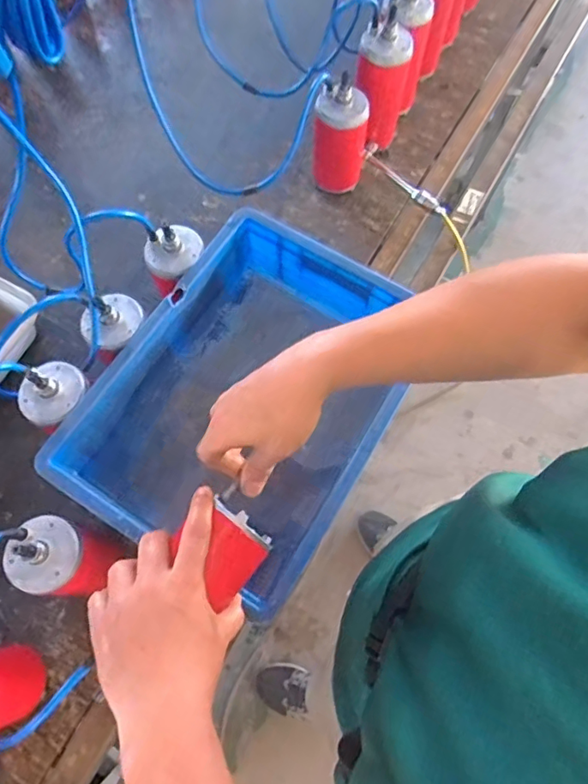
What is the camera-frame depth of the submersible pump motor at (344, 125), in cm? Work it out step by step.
Edge pixels: (345, 72), (332, 194)
Physical size parallel to the image plane ≈ 18.5 cm
Size in the image = √((345 - 332)² + (194 - 72)²) = 123 px
Focal length ≈ 520 px
Distance from the camera = focal length · physical size / size in the image = 520 · 18.5 / 123 = 78.2 cm
